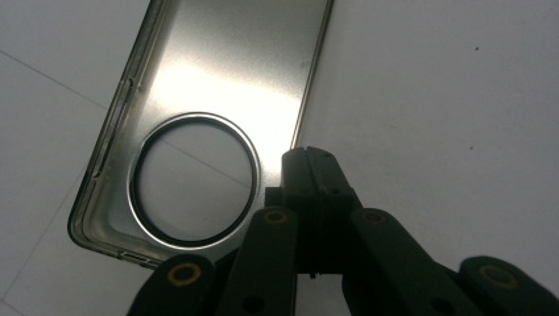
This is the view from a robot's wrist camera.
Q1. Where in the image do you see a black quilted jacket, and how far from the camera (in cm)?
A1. I don't see a black quilted jacket.

Q2. Who's farther from the camera here, pixel [434, 270] or pixel [78, 269]?
A2. Pixel [78, 269].

Q3. Please give distance of pixel [456, 194] from pixel [332, 202].
A3. They're about 6.7 centimeters apart.

